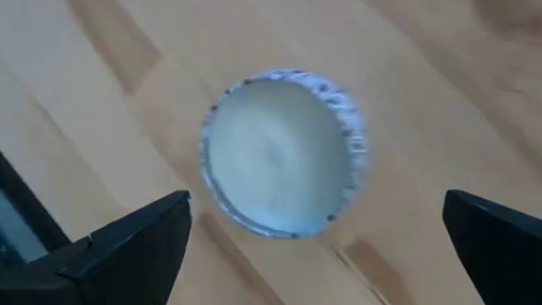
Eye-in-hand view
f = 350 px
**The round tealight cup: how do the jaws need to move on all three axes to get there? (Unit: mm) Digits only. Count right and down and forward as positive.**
-14, -4, +24

